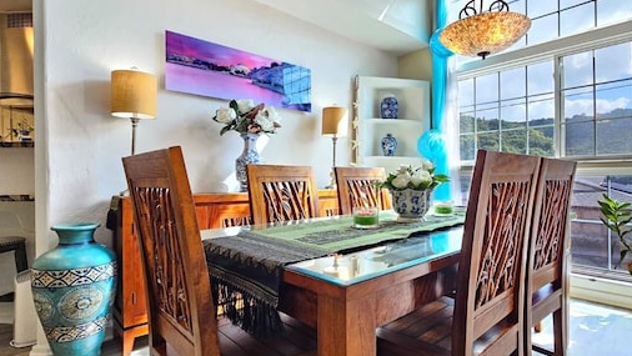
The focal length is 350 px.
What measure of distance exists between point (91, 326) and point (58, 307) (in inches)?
7.5

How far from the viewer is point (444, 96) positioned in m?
3.36

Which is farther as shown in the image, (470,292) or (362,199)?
(362,199)

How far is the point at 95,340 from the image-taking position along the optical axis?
1882mm

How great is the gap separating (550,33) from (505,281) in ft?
9.12

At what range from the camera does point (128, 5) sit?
93.4 inches

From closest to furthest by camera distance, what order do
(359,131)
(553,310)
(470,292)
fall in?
1. (470,292)
2. (553,310)
3. (359,131)

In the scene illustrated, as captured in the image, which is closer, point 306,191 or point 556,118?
point 306,191

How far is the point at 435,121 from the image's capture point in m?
3.44

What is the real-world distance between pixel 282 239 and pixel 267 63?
2.14m

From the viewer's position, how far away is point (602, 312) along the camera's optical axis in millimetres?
2311

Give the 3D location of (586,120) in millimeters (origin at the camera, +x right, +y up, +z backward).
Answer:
(2209, 467, -2696)

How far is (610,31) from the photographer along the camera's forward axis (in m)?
2.52

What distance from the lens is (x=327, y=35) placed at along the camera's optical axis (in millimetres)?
3428

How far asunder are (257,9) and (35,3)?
4.84 ft

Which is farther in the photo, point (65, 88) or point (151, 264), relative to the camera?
point (65, 88)

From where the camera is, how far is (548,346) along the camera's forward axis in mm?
1863

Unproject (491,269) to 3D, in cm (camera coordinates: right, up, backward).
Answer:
(54, -28, -102)

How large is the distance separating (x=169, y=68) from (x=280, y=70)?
92cm

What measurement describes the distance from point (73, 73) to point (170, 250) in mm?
1816

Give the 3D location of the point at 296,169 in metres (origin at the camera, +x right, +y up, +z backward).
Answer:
(-0.10, 0.05, -2.01)

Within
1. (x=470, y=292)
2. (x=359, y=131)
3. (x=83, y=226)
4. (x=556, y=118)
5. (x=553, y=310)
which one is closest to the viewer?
(x=470, y=292)

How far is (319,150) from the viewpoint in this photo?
3344mm
